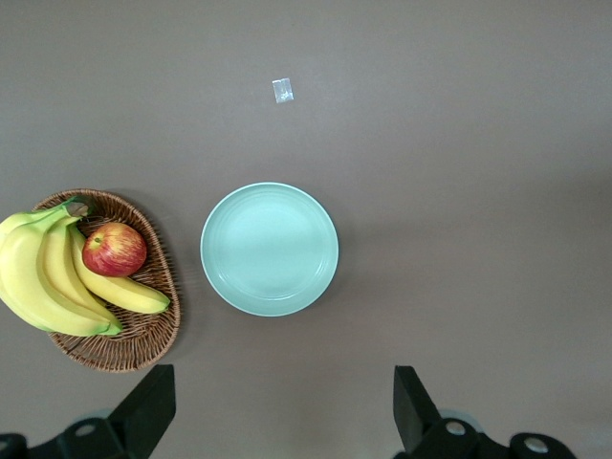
The 3D distance between the surface at (277, 200) and the surface at (363, 160) comes to 136 mm.
Relative to the camera, the surface at (284, 237) sits at a depth of 545 mm.
From where the picture was taken, the surface at (579, 382) is about 604 mm away.
